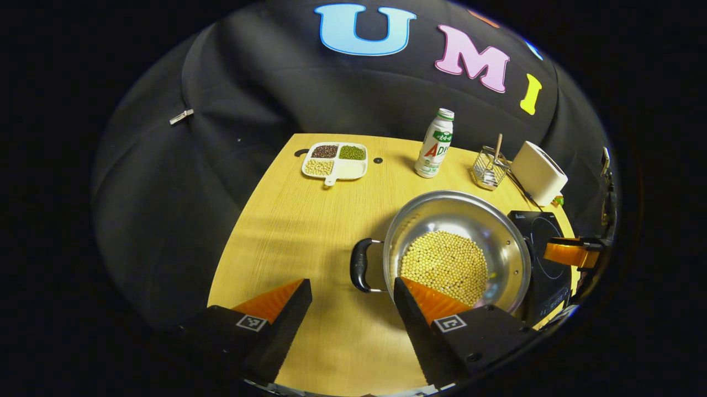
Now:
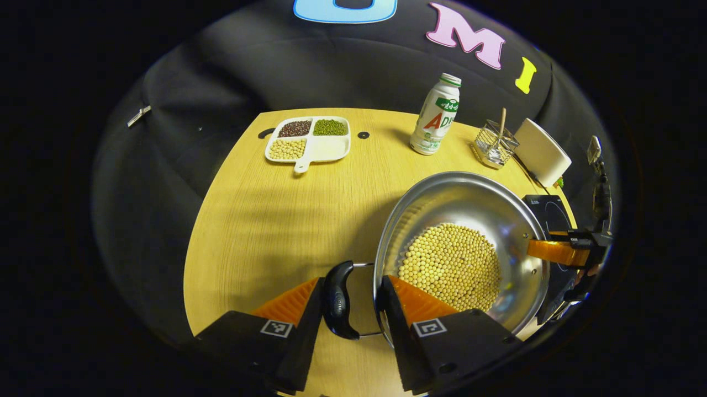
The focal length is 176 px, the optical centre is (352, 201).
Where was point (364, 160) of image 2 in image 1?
[377, 180]
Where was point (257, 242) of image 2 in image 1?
[292, 233]
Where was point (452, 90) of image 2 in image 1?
[446, 123]
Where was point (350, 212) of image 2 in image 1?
[362, 217]
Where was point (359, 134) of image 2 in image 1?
[374, 160]
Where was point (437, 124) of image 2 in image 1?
[434, 152]
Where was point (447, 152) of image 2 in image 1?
[446, 175]
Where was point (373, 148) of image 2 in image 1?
[385, 171]
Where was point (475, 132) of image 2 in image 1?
[474, 157]
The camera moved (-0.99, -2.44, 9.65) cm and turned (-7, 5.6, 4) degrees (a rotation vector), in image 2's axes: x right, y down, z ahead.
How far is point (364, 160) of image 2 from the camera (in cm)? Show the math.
Same point in image 1: (377, 180)
Lens distortion: small
With the camera's turn undone = (377, 180) rotated by (7, -5.6, -4) degrees = (358, 157)
Shift in x = 358 − 364 = -6 px, too small to triangulate
Depth by eye ≈ 31.6 cm
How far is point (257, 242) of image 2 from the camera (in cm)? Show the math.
Same point in image 1: (292, 233)
Lens distortion: too large to triangulate
Depth by eye ≈ 20.7 cm
